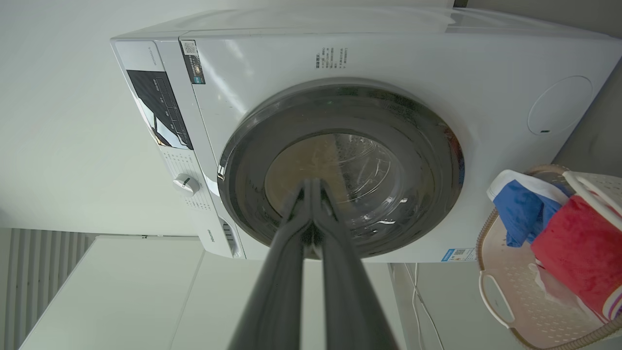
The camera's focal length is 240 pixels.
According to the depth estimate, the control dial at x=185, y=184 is 521 millimeters from the camera.
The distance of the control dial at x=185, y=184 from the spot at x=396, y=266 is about 1339 millimeters.
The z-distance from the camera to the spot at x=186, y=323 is 1205 millimeters.
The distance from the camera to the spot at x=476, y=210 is 558 millimeters.
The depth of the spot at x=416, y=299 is 1230 millimeters.
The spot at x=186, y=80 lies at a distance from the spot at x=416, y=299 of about 1397 millimeters.
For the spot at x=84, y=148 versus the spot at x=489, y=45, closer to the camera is the spot at x=489, y=45.
